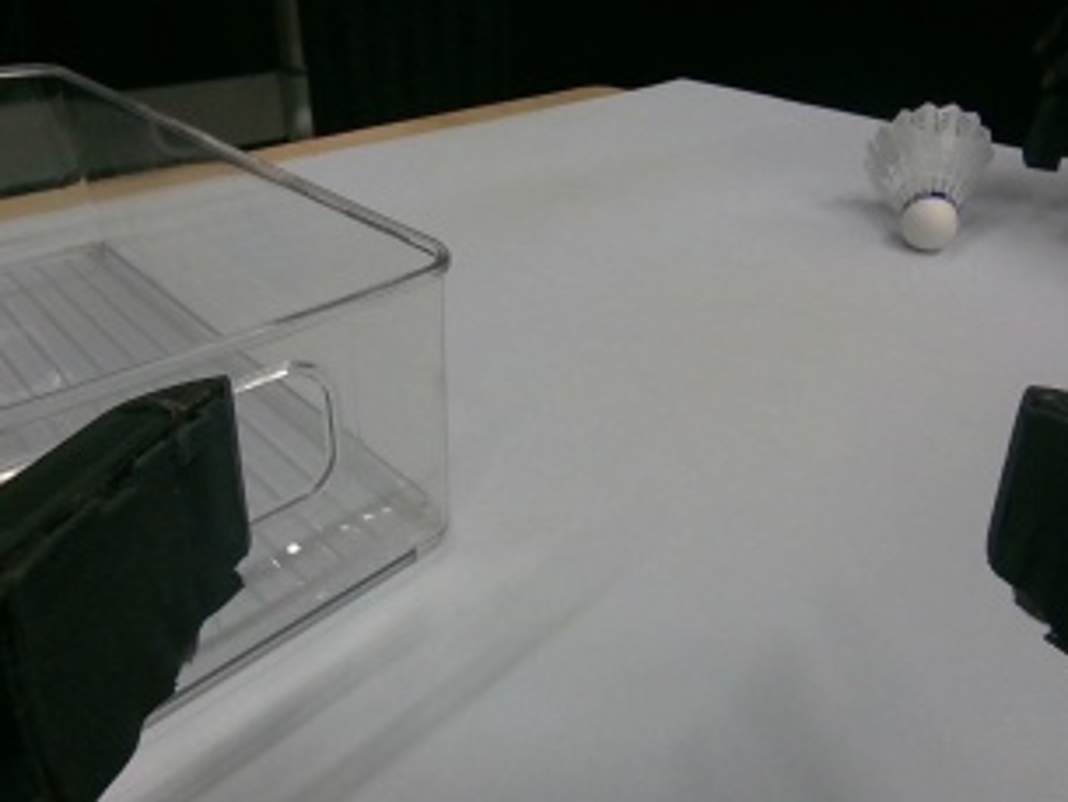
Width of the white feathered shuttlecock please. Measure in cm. Approx. 5.7 centimeters
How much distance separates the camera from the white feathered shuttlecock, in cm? Approx. 39.4 centimeters
